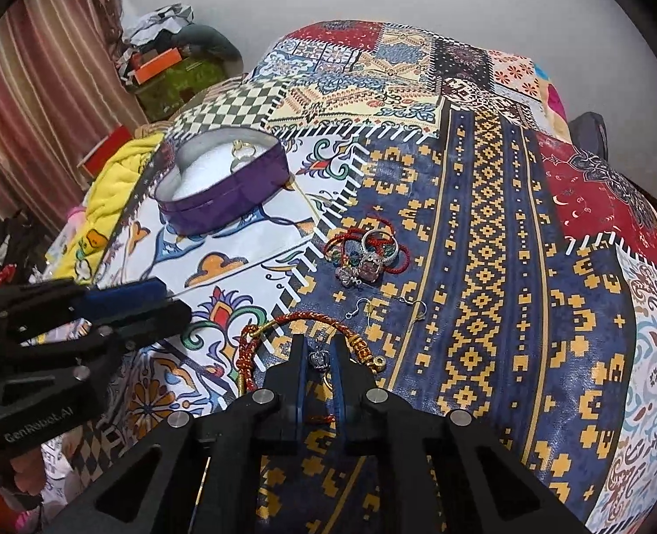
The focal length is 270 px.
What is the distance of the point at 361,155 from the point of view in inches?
7.85

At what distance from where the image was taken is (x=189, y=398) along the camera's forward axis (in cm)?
10.7

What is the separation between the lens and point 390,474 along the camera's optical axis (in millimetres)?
50

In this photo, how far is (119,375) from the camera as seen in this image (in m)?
0.12

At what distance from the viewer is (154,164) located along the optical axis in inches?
10.67

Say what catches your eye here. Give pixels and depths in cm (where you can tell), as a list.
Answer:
- purple heart-shaped tin [234,193]: 17.0 cm
- small dark jewelled ring [320,361]

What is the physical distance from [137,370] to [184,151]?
0.18 metres

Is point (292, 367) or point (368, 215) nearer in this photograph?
point (292, 367)

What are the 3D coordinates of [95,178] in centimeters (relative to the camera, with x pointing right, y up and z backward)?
(-100.6, 40.4, -80.9)

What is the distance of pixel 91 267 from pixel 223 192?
15.56 inches

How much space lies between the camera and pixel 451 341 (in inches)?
4.75

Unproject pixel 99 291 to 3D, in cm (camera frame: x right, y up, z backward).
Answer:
(-12.4, -1.2, -10.8)

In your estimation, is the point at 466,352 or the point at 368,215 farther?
the point at 368,215

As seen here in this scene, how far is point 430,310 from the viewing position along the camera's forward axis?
134 mm

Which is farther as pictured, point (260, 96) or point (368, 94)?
point (260, 96)

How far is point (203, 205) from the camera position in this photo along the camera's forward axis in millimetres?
162

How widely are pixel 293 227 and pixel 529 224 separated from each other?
0.16 m

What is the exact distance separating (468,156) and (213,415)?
8.75 inches
